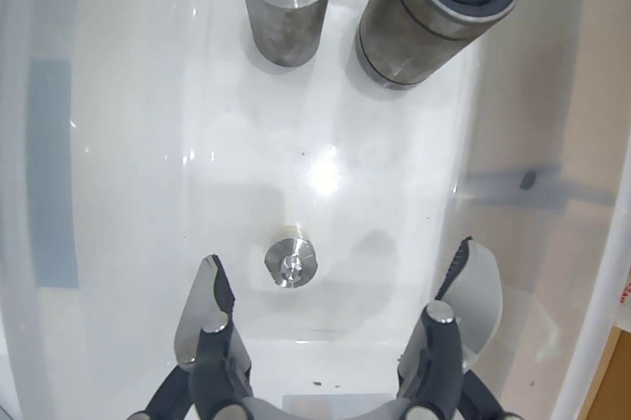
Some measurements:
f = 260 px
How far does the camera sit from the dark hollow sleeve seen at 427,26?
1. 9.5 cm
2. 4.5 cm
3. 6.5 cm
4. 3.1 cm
1.
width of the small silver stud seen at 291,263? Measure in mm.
23 mm.
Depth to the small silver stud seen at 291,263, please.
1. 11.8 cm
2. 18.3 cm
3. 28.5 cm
1.
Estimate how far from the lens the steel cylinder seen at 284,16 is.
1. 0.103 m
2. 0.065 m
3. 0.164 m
1.
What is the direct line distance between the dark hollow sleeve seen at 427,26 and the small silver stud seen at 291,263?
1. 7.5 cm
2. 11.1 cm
2.
